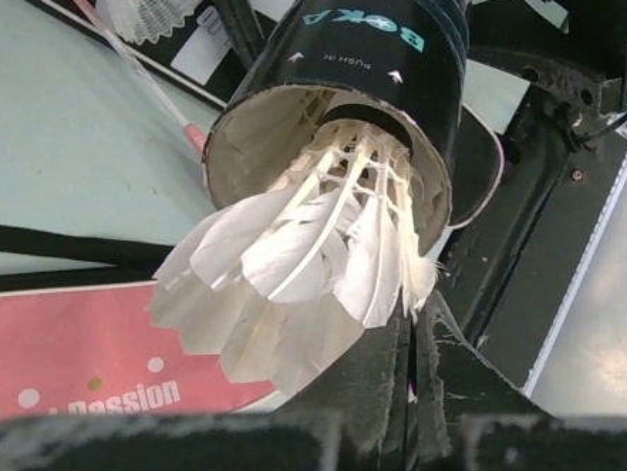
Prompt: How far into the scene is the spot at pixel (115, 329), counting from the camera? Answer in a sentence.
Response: The distance between the lens and the spot at pixel (115, 329) is 44.8 cm.

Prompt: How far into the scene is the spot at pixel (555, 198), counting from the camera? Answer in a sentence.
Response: The distance between the lens and the spot at pixel (555, 198) is 54.6 cm.

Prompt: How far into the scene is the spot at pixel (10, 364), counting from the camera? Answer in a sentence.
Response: The distance between the lens and the spot at pixel (10, 364) is 43.3 cm.

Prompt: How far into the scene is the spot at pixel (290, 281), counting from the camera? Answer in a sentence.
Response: The distance between the lens and the spot at pixel (290, 281) is 11.9 cm.

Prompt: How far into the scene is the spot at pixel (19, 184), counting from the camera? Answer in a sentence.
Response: The distance between the lens and the spot at pixel (19, 184) is 46.5 cm.

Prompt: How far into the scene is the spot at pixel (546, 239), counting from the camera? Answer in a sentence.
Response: The distance between the lens and the spot at pixel (546, 239) is 54.1 cm.

